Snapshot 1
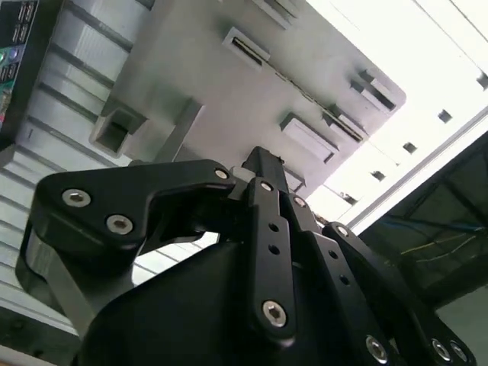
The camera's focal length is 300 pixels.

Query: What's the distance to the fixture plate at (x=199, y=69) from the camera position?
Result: Around 26 centimeters
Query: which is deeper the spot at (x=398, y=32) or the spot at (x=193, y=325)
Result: The spot at (x=398, y=32)
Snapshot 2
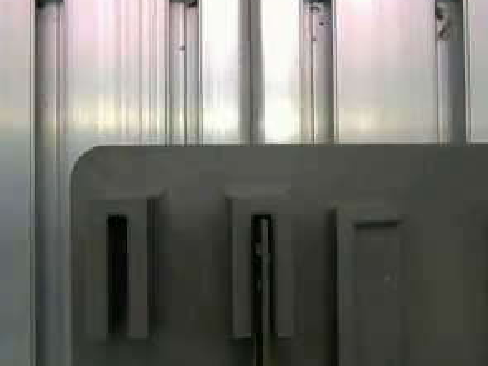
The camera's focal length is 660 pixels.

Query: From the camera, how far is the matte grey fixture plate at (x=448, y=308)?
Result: Around 19 centimeters
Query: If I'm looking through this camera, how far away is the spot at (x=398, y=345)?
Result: Around 18 centimeters
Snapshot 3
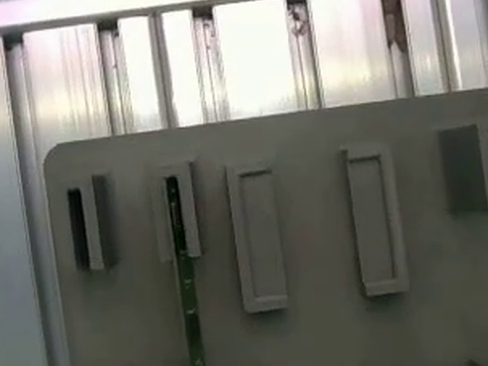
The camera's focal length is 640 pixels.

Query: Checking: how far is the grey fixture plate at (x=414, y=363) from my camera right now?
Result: Around 26 centimeters
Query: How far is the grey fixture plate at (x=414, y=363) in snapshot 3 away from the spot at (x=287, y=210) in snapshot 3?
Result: Around 8 centimeters
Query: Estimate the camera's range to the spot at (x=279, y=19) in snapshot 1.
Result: Around 22 centimeters
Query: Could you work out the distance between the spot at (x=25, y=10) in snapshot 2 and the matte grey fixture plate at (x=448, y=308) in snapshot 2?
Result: Around 15 centimeters
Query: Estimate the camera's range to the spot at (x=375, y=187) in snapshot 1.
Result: Around 32 centimeters
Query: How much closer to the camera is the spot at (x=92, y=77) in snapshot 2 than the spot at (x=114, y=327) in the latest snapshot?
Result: 7 centimeters
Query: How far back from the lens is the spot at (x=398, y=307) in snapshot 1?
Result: Around 9 centimeters
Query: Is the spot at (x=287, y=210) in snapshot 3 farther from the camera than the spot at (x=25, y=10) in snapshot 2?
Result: Yes
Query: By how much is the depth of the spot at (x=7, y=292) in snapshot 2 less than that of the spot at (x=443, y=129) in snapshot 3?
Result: 7 centimeters
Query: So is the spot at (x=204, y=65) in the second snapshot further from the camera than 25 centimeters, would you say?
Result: No
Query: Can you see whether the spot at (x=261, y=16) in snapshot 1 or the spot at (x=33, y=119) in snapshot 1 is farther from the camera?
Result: The spot at (x=33, y=119) in snapshot 1
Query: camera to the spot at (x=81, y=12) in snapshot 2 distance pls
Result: Around 19 centimeters
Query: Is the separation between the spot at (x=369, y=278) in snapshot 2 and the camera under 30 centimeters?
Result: Yes
